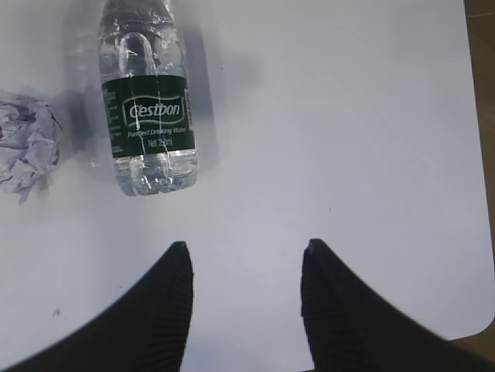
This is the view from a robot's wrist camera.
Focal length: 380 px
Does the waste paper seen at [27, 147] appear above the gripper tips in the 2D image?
yes

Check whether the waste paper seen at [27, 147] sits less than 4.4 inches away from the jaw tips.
no

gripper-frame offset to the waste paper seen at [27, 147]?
left by 5.8 inches, down by 0.8 inches, forward by 6.0 inches

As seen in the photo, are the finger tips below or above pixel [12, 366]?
above

